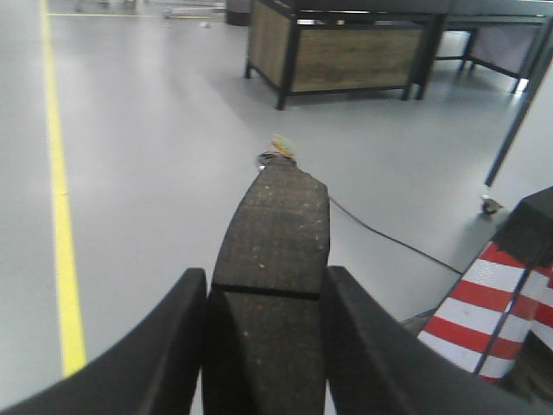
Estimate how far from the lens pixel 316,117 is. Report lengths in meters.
2.860 meters
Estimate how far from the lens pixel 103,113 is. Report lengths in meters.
2.529 meters
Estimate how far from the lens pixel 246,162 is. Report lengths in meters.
2.241 meters
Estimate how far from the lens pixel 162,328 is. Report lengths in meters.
0.087 meters
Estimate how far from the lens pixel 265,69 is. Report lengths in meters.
3.004 meters
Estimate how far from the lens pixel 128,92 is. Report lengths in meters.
2.832 meters
